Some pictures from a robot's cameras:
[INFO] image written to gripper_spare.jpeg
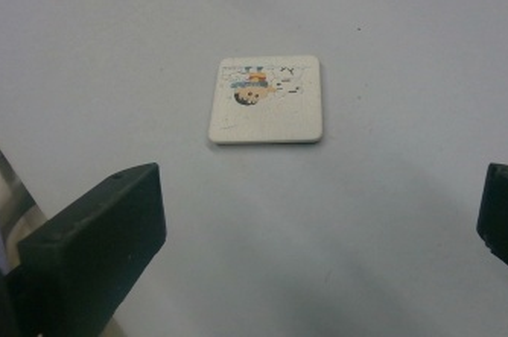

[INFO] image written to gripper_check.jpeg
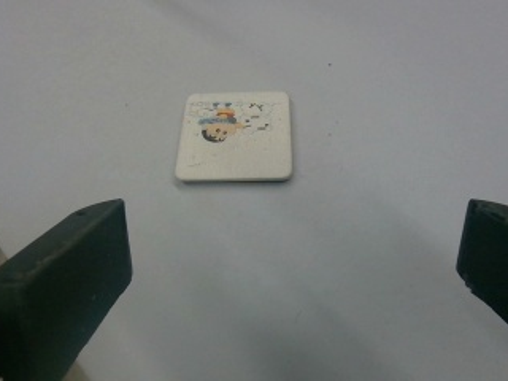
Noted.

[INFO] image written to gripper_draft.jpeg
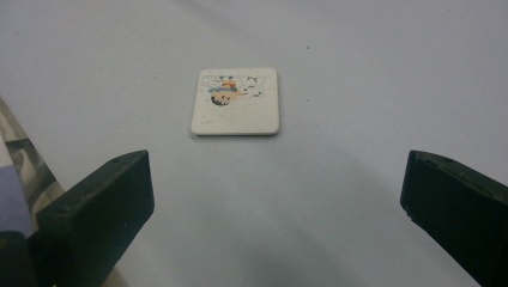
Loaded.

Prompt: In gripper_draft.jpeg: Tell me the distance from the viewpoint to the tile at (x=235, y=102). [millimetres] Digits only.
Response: 180

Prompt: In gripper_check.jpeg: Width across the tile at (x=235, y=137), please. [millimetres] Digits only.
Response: 58

